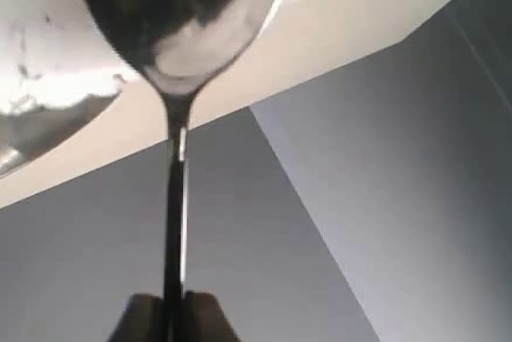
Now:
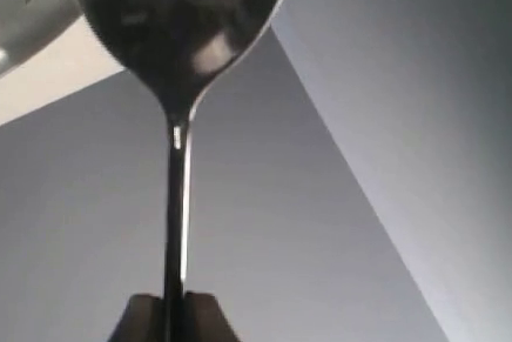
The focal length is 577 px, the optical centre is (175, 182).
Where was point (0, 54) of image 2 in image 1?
[15, 154]
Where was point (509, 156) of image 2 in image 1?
[484, 248]
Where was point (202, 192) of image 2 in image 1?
[188, 272]
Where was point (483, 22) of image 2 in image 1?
[457, 120]
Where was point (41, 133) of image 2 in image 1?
[35, 209]
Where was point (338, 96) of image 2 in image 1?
[321, 184]
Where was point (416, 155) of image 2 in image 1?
[395, 244]
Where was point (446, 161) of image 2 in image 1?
[425, 250]
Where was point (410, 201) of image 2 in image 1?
[390, 288]
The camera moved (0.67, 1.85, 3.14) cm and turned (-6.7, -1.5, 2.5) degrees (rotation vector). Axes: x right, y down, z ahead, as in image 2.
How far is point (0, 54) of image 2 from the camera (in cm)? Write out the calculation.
Match in image 1: (15, 154)
Lens distortion: small
Without the rotation = (15, 154) rotated by (6.7, 1.5, -2.5) degrees = (27, 93)
Parallax in y = 93 - 54 = 39 px
Pixels from centre = 93 - 182 = -89 px
Depth = (focal length · move down - pixels from centre · move ahead) / parallax = (577 · 1.85 - (-89) · 3.14) / 39 = (1067.45 - (-279.46)) / 39 = 1346.91 / 39 = 34.5 cm
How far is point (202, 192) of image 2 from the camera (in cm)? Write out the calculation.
Match in image 1: (188, 272)
Lens distortion: small
Without the rotation = (188, 272) rotated by (6.7, 1.5, -2.5) degrees = (205, 203)
Parallax in y = 203 - 192 = 11 px
Pixels from centre = 203 - 182 = 21 px
Depth = (focal length · move down - pixels from centre · move ahead) / parallax = (577 · 1.85 - 21 · 3.14) / 11 = (1067.45 - 65.94) / 11 = 1001.51 / 11 = 91.0 cm
